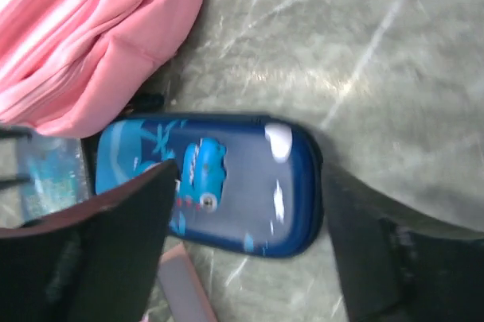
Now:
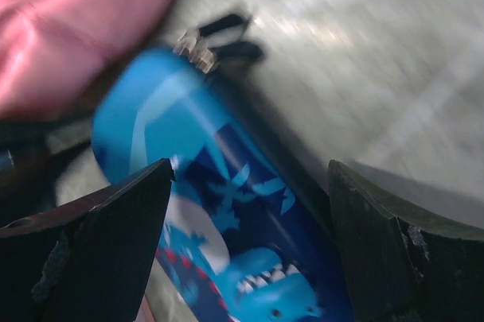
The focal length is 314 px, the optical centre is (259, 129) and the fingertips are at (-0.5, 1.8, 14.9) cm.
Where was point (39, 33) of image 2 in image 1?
[115, 49]
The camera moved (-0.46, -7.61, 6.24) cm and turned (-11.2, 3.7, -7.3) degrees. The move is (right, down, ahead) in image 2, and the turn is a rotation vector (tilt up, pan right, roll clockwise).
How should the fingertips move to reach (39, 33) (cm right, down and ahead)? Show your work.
In image 1: (115, 49)
Lens distortion: small
With the camera's turn undone = (115, 49) rotated by (11.2, -3.7, 7.3) degrees = (94, -46)
Shift in y = -46 − 33 = -79 px
Pixels from centre = -46 − 129 = -175 px
Depth = (focal length × move down − pixels from centre × move ahead) ÷ shift = (314 × (-7.61) − (-175) × 6.24) ÷ (-79) = (-2389.54 − (-1092)) ÷ (-79) = -1297.54 ÷ (-79) = 16.4 cm
Right of the camera = (x − centre x) × depth ÷ focal length = (39 − 259) × 16.4 ÷ 314 = -11.5 cm
Down from the camera = (y − centre y) × depth ÷ focal length = (33 − 129) × 16.4 ÷ 314 = -5.0 cm
Offset = (right, down, depth) − fingertips = (-11.5, -5.0, 16.4) − (-0.5, 1.8, 14.9) = (-11.0, -6.8, 1.5) cm
Would the fingertips close on that exact spot? no
